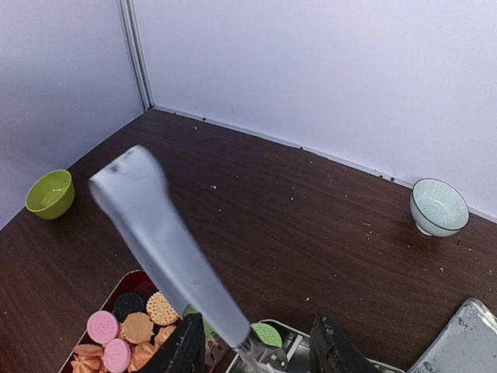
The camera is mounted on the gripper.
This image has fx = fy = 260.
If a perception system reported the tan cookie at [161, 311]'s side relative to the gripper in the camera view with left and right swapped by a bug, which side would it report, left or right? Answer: right
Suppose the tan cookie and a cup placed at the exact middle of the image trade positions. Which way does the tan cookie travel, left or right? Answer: right
